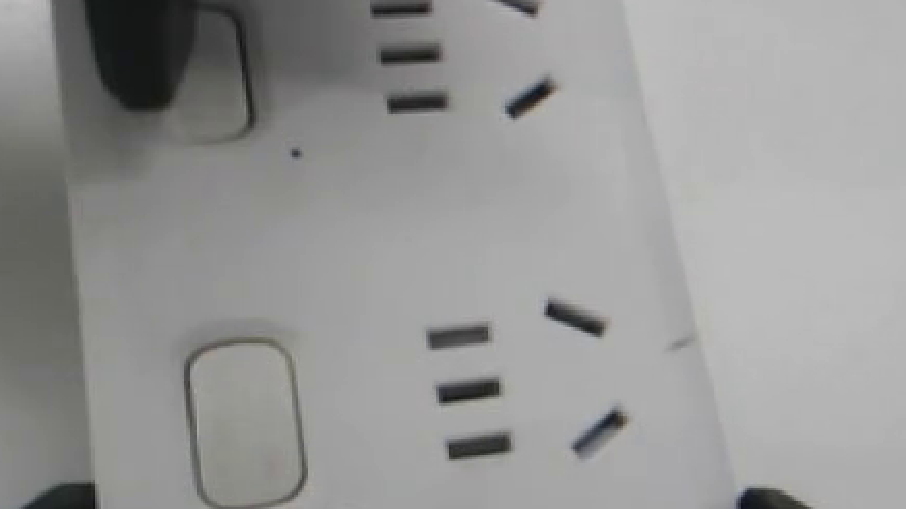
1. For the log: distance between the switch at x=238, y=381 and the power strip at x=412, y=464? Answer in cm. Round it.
2 centimetres
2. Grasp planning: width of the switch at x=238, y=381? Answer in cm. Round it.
1 centimetre
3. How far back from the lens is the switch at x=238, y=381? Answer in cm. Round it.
10 centimetres
